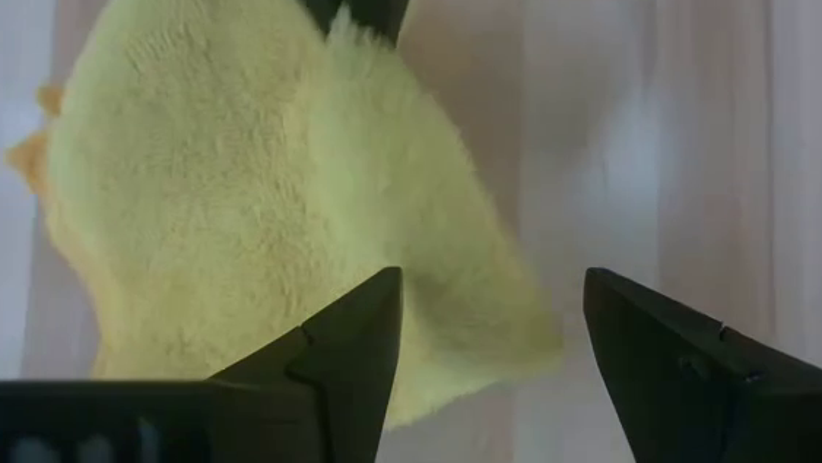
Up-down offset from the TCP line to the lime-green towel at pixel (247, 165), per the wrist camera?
1.7 centimeters up
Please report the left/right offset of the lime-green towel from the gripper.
7.1 centimeters to the left
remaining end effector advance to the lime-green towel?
About 4.0 centimeters
